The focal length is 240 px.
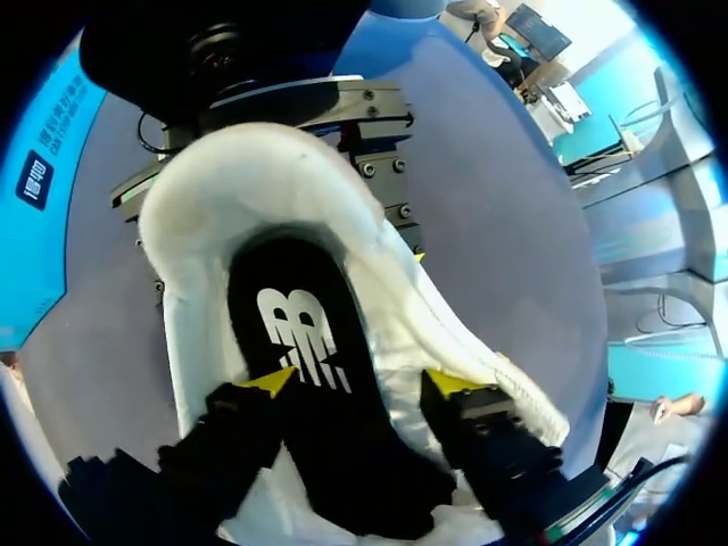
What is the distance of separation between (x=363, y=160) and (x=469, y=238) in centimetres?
12.4

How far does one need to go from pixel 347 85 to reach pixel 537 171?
28.0 centimetres

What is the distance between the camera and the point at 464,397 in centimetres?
6.6

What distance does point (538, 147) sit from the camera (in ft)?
0.76

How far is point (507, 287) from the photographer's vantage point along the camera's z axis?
0.18 meters

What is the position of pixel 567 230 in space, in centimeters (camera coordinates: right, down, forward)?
(26.1, -6.1, 21.9)

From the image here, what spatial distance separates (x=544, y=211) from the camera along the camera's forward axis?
0.21 meters

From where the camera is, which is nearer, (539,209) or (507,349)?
(507,349)

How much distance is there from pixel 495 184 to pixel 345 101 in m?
0.19

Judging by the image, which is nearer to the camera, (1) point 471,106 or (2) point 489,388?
(2) point 489,388

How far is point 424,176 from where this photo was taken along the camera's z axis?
0.17 m

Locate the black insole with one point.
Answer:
(298, 330)

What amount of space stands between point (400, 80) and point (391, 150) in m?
0.19

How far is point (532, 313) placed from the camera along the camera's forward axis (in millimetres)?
184

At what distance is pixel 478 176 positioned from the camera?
19.0cm

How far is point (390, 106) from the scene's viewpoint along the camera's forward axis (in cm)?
7.2

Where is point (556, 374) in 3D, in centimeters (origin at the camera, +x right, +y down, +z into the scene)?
(21.8, 10.8, 18.7)

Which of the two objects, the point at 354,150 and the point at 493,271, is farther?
the point at 493,271
